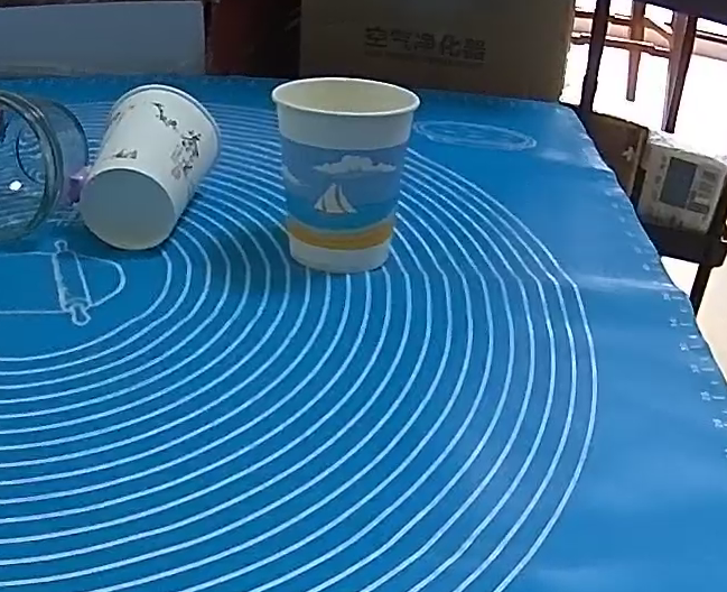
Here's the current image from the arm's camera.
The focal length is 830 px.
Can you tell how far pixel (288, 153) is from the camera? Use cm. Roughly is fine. 39 cm
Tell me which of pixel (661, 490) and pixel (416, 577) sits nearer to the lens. pixel (416, 577)
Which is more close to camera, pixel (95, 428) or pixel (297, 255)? pixel (95, 428)
